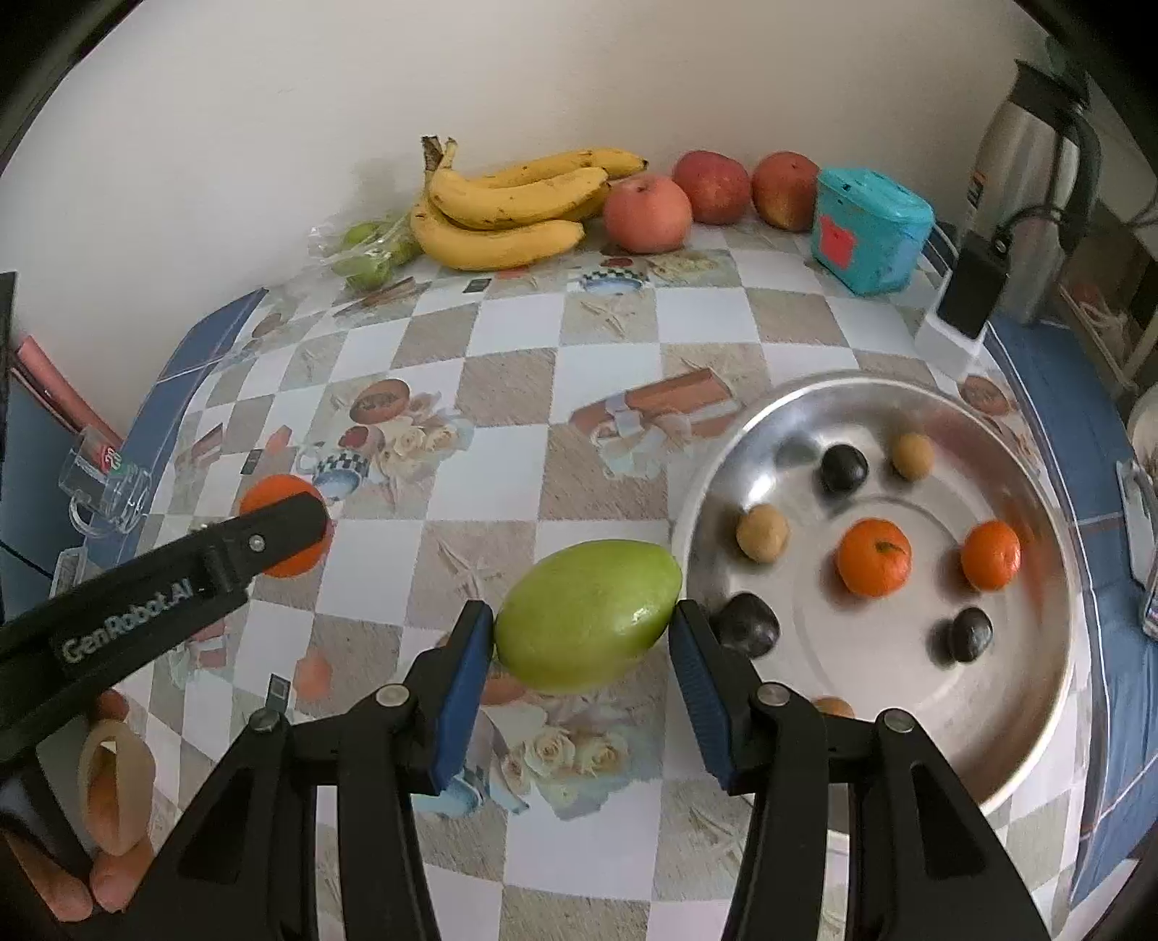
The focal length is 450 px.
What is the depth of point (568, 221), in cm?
32.3
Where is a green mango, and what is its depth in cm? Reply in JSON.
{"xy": [580, 619], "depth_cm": 10.6}
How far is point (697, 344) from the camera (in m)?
0.267
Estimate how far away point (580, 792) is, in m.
0.163
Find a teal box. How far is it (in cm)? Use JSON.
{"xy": [870, 230], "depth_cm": 22.1}
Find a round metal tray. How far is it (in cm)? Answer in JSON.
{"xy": [789, 433], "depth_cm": 20.9}
